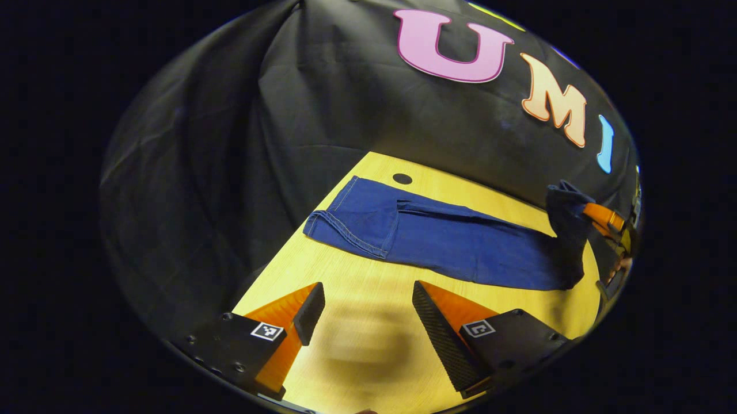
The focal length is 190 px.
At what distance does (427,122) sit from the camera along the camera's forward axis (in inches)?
16.32

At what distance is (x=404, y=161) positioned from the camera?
548mm

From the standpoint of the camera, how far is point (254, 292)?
20.1cm

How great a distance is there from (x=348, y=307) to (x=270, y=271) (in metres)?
0.130

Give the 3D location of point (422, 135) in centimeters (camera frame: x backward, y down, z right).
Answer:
(-45.2, -23.5, 14.9)

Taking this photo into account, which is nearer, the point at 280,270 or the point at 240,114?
the point at 280,270

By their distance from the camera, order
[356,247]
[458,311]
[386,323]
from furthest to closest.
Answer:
[356,247], [386,323], [458,311]

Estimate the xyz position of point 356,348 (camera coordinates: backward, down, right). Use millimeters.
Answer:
(-163, 187, -14)

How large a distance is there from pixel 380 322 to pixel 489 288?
0.193 m

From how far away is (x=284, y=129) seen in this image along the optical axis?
18.99 inches

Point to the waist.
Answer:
[566,200]

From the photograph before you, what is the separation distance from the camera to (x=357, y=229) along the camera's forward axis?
1.016 ft

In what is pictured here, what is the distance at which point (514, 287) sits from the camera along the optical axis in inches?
8.98

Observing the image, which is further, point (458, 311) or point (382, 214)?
point (382, 214)

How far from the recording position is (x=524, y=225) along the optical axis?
15.36 inches

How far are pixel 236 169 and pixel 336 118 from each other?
0.353 metres

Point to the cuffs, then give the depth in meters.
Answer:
[345, 221], 0.322 meters

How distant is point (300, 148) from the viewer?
1.771ft

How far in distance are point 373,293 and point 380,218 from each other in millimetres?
159
